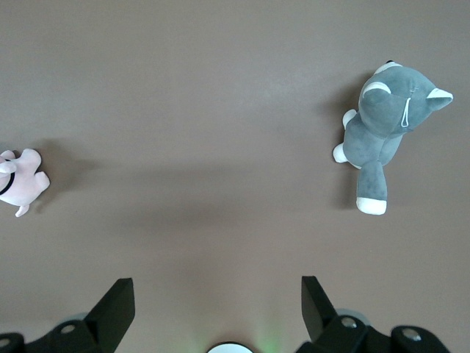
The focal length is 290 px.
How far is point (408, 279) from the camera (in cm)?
66.4
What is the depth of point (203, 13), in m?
0.563
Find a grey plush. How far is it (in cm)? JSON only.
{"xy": [385, 129], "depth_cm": 47.7}
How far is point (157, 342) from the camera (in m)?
0.720
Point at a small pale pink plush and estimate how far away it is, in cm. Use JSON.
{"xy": [22, 180], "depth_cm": 57.9}
